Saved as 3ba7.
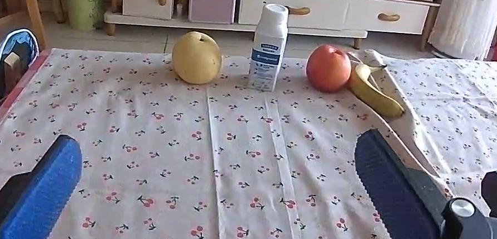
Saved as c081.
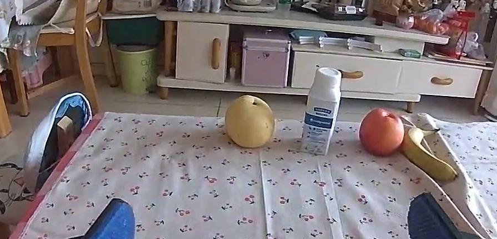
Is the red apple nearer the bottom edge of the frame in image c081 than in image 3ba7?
yes
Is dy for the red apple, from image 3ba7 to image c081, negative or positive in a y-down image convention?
positive
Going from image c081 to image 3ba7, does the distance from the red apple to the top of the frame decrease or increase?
decrease
